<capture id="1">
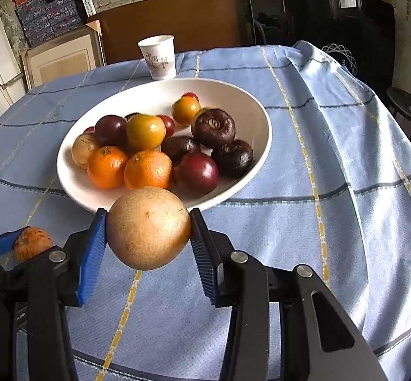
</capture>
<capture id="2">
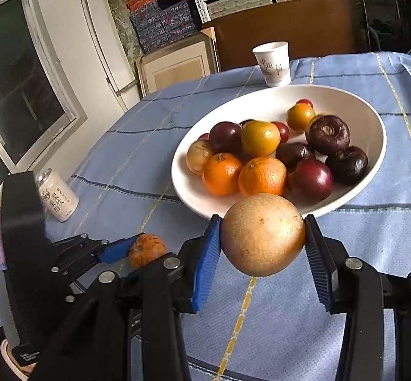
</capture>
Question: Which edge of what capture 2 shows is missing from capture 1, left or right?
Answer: Left.

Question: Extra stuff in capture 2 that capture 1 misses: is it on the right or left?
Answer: Left.

